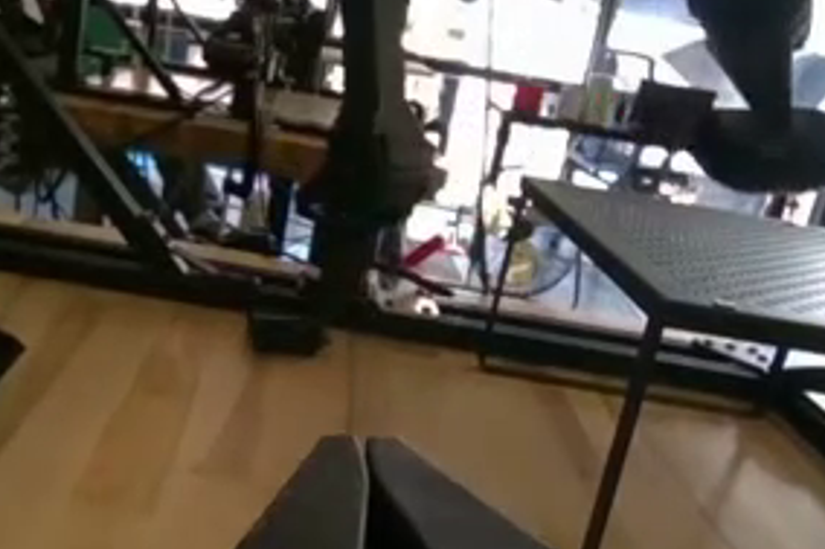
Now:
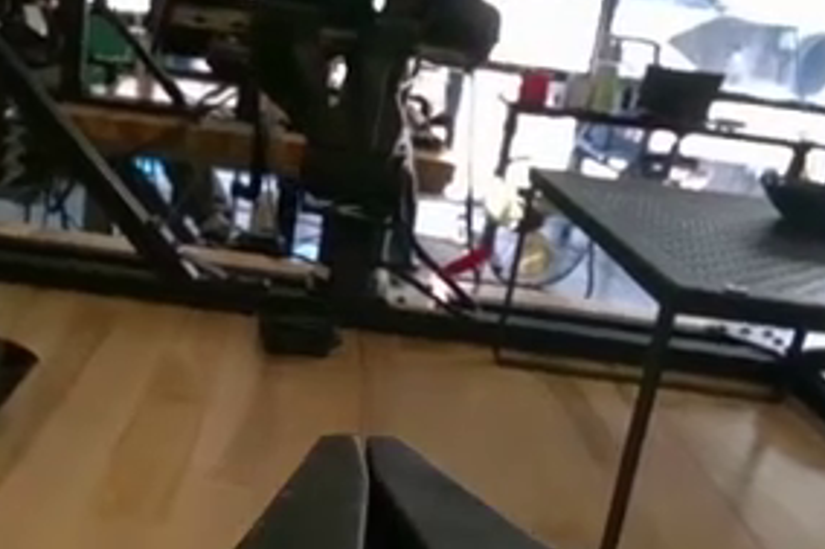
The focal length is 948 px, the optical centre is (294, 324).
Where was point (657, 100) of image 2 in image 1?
[650, 114]
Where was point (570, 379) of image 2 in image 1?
[555, 387]
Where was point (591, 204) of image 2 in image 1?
[582, 215]
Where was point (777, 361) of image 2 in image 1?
[760, 378]
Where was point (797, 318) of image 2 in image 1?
[782, 335]
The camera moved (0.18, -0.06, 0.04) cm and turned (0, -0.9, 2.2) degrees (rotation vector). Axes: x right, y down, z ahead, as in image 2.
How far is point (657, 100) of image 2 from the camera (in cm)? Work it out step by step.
Same point in image 1: (650, 114)
Lens distortion: small
With the camera's turn undone = (650, 114) rotated by (0, 0.9, -2.2) degrees = (659, 99)
Parallax in x = 659 - 657 = 2 px, too small to triangulate
Depth by eye ≈ 291.6 cm
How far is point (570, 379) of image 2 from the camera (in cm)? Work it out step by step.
Same point in image 1: (555, 387)
Lens distortion: small
With the camera's turn undone = (555, 387) rotated by (0, 0.9, -2.2) degrees = (573, 377)
Parallax in x = 573 - 570 = 3 px, too small to triangulate
Depth by eye ≈ 71.5 cm
